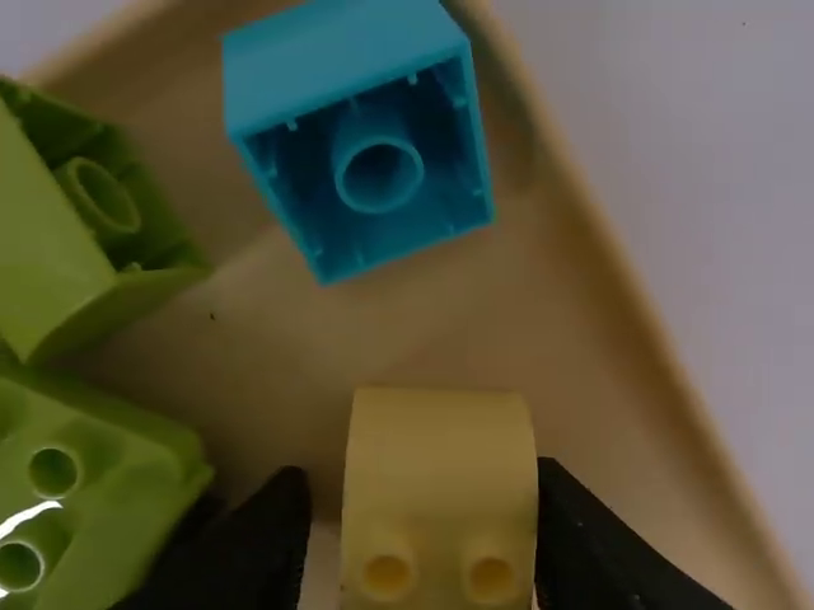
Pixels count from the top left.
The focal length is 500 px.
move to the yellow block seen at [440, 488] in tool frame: 0.00 meters to the right / 0.01 meters up / 0.01 meters back.
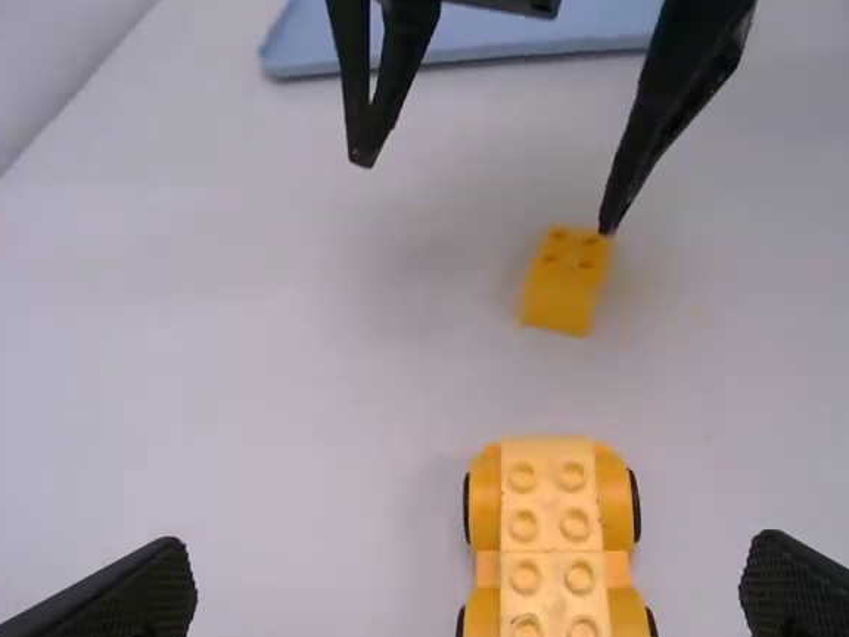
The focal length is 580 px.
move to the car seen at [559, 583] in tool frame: 0.03 meters to the right / 0.06 meters down / 0.05 meters forward.
